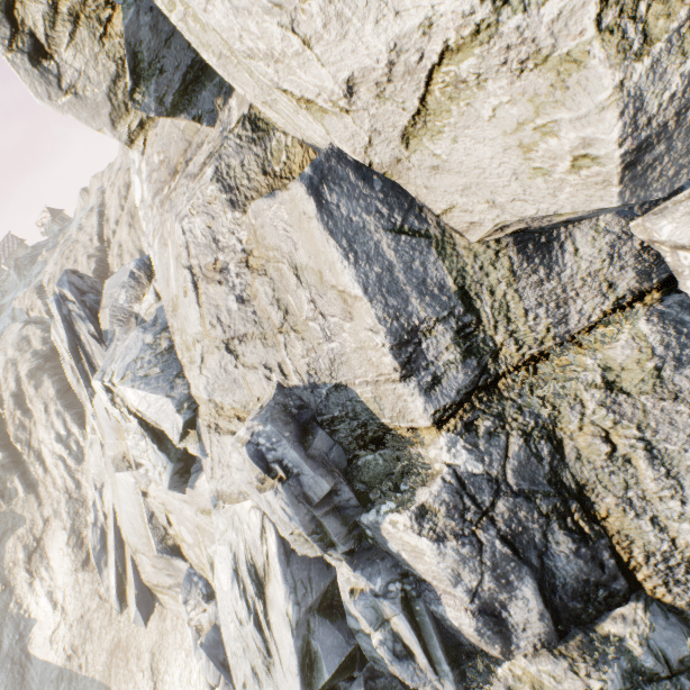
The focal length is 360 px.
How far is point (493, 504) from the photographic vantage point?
22.4 ft

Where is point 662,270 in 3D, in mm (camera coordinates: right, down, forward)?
(4685, -1099, 5285)

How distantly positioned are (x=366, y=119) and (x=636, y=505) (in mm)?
7860

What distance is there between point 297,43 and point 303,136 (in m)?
2.32

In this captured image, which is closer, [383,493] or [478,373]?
[478,373]

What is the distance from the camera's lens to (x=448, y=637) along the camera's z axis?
26.6 ft

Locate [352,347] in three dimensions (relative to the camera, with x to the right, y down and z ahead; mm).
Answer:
(152, 62, 7350)

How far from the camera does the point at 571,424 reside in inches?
249

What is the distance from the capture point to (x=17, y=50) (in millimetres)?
8953

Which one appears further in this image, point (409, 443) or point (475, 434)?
point (409, 443)

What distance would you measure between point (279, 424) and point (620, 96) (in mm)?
7500

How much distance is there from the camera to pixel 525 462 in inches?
260

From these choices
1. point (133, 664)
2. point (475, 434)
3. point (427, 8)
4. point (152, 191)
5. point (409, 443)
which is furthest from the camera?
point (133, 664)

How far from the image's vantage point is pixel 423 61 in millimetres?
4016

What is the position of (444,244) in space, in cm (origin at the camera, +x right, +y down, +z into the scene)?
(176, -177, 636)

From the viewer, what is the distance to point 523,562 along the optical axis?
678 centimetres

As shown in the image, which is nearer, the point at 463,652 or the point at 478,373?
the point at 478,373

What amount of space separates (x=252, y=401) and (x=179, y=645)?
14250mm

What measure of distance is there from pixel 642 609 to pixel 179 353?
43.1 feet

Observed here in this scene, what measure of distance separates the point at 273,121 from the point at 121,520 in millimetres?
19487

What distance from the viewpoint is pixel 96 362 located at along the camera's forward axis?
16.7 m

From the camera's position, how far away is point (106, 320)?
15.6 metres

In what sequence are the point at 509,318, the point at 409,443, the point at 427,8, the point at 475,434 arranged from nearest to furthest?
the point at 427,8 < the point at 509,318 < the point at 475,434 < the point at 409,443
